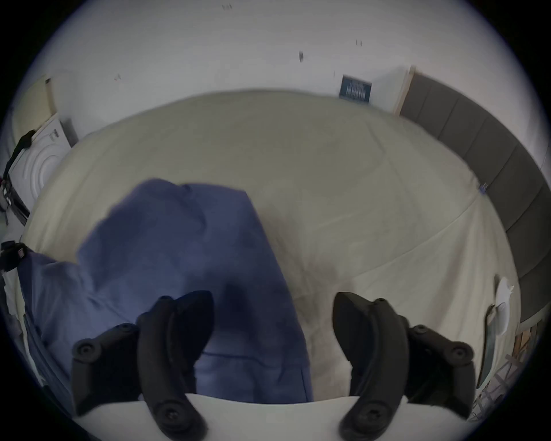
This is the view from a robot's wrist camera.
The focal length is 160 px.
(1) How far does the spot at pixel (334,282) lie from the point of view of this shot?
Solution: approx. 4.6in
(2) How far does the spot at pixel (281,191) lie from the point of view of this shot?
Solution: approx. 6.6in
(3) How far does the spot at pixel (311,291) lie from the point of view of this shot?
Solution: approx. 4.4in
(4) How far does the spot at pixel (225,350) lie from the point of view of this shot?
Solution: approx. 3.3in
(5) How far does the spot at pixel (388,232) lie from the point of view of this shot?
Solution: approx. 5.8in
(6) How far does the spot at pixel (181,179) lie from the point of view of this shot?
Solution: approx. 6.8in
